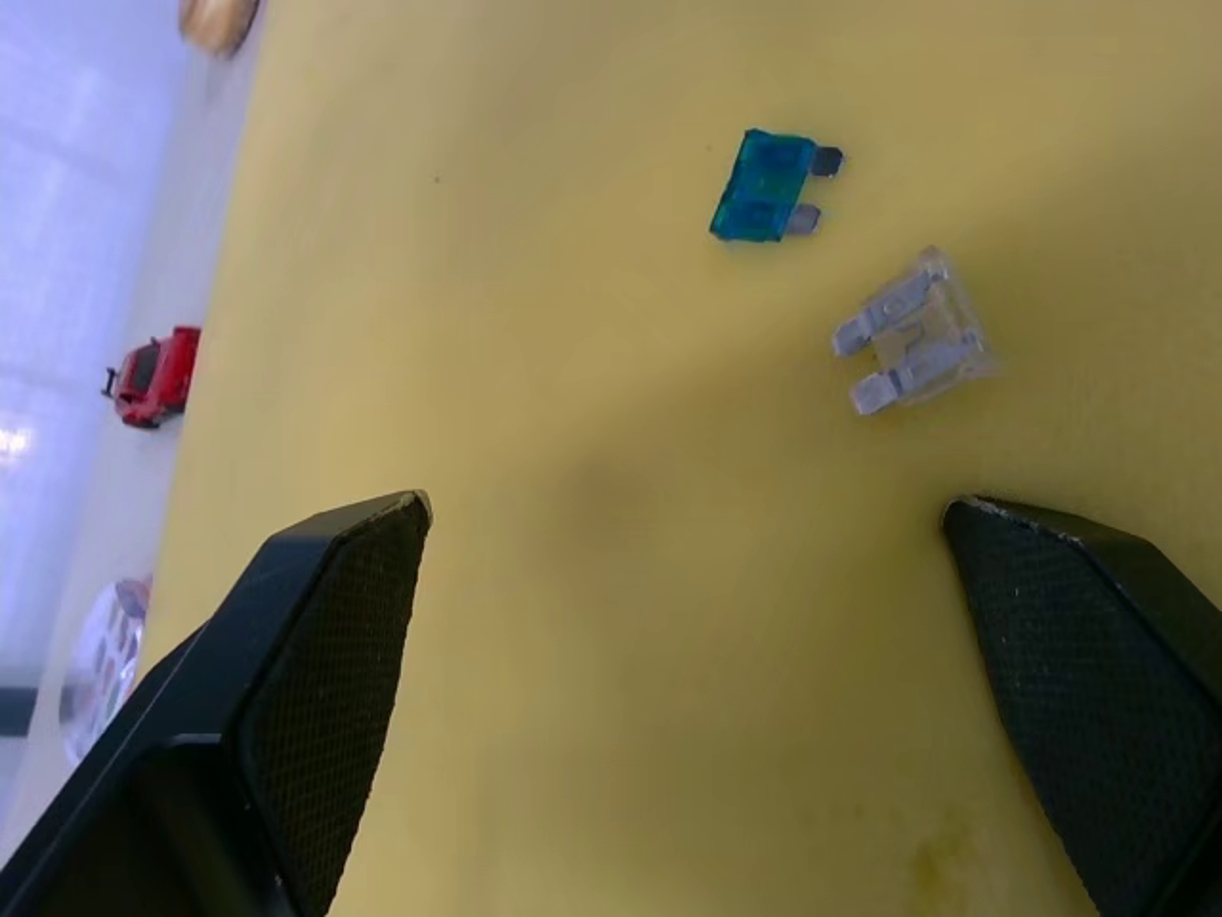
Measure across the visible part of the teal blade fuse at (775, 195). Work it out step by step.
Real size ≈ 1.6 cm
Edges: (758, 241), (798, 136)
Size in the image = √((798 - 758)² + (241 - 136)²) = 112 px
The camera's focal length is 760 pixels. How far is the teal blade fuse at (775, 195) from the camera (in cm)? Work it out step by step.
Depth = focal length · real size / size in the image = 760 · 1.6 / 112 = 10.9 cm
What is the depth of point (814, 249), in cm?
11.3
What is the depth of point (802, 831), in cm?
9.5
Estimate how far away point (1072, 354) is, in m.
0.089
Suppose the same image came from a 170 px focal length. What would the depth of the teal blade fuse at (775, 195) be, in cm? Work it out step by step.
Depth = focal length · real size / size in the image = 170 · 1.6 / 112 = 2.4 cm
